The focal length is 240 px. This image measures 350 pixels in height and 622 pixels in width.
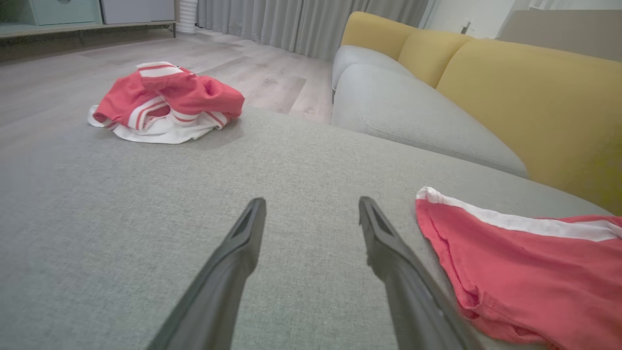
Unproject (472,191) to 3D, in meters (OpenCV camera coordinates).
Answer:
(0.247, 0.009, 0.356)

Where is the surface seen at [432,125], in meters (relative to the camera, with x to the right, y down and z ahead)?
(0.361, -0.177, 0.696)

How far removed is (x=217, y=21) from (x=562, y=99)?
3.97 meters

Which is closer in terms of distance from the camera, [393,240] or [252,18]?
[393,240]

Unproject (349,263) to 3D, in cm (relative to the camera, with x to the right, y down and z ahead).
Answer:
(3.5, 6.9, 21.1)

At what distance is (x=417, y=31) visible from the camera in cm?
229.4

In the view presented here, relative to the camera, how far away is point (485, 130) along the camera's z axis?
85.2 centimetres

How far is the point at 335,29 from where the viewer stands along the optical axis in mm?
3240

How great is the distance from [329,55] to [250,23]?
120.3cm

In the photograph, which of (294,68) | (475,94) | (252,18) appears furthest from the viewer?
(252,18)

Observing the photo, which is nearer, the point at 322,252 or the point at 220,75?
the point at 322,252

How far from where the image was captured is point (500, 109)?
92.0 cm

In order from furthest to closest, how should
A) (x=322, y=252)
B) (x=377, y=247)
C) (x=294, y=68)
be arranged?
(x=294, y=68) → (x=322, y=252) → (x=377, y=247)

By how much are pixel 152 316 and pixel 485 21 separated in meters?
2.42

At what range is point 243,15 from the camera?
325.9cm

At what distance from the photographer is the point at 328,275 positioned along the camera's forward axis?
0.20 meters

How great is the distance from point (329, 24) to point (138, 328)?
151.78 inches

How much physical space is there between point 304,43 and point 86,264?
3825 millimetres

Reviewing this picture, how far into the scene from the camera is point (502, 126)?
88.5cm

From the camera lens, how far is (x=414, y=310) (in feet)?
0.20

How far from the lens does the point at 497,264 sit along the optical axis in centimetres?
23.3

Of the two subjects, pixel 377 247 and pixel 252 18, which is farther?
pixel 252 18

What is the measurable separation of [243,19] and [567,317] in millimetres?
4118
